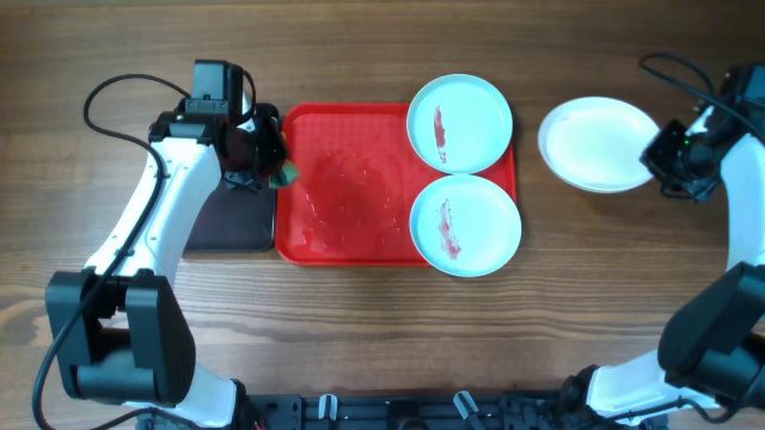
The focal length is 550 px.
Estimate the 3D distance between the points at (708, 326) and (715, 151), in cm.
23.7
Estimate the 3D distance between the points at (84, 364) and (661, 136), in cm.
71.7
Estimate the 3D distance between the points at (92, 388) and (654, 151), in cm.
70.2
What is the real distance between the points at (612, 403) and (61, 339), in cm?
56.5
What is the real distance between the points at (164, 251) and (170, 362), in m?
0.093
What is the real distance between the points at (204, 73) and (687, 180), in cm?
62.6
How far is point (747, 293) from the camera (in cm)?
42.0
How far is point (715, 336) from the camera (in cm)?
44.0
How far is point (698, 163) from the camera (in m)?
0.660
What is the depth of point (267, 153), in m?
0.753
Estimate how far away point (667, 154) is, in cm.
72.8
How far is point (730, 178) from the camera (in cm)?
54.5
